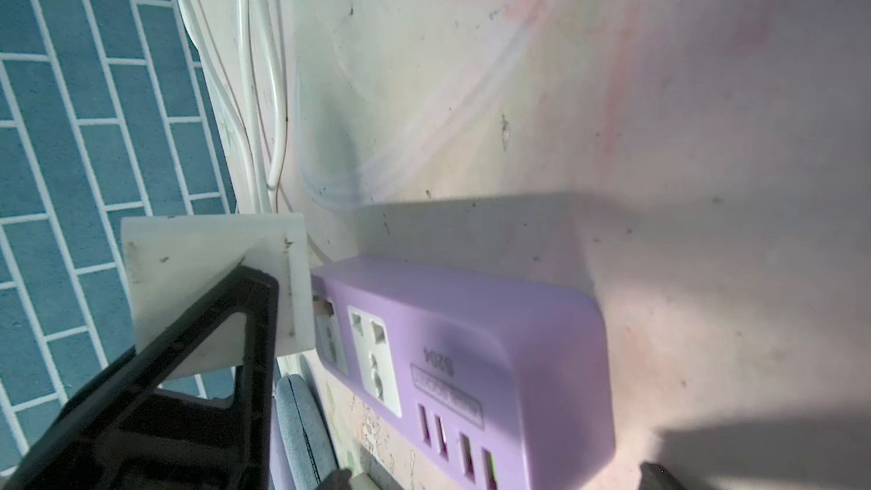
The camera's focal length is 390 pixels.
Of two statements, 'the white charger block at (179, 251) is left of the centre' and 'the white charger block at (179, 251) is right of the centre', which is true, the first or the second? the first
If the white charger block at (179, 251) and the purple power strip at (471, 355) swapped places, on which side of the purple power strip at (471, 355) would the white charger block at (179, 251) then be in the image, left or right? right
